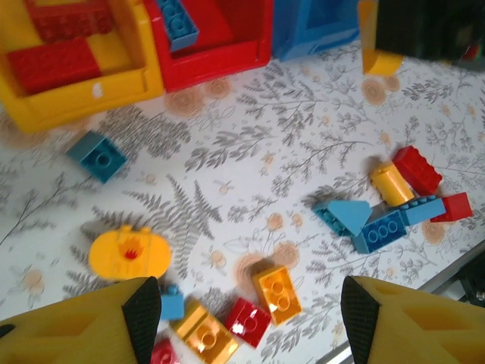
If a robot asked for the item further left, in the camera's view, chose wrongly, which did it take, the orange brick located at (x=276, y=288) or the blue brick located at (x=96, y=155)?
The orange brick.
If paper is unrolled rightward across the image from beyond both, which of the blue brick located at (x=96, y=155) or the orange brick located at (x=276, y=288) vanishes under it first?
The blue brick.
If pixels are streamed from the bottom row upward, does the orange brick located at (x=276, y=288) arrive after the blue brick located at (x=96, y=155)?
No.
